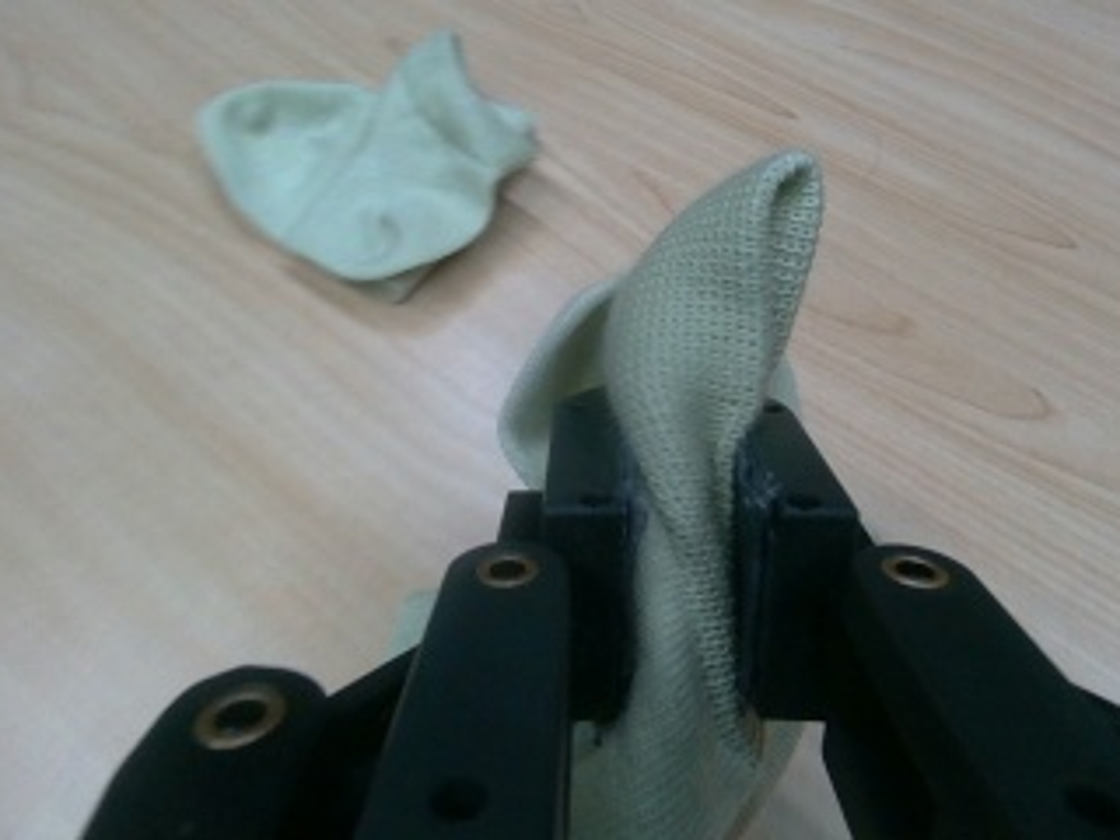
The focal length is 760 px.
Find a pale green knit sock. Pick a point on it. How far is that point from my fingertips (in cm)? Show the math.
Where the fingertips would meet: at (650, 463), depth ≈ 11.2 cm
Pale green knit sock: at (362, 169), depth ≈ 23.4 cm
Forward = object depth - fingertip depth = 23.4 - 11.2 = 12.2 cm
Right of the fingertips ≈ -7.9 cm
Down from the fingertips ≈ -8.4 cm
Straight-line distance = sqrt(forward^2 + right^2 + down^2) = sqrt(12.2^2 + (-7.9)^2 + (-8.4)^2) = 16.8 cm
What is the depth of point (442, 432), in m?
0.198
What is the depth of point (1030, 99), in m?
0.272
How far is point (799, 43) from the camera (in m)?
0.288
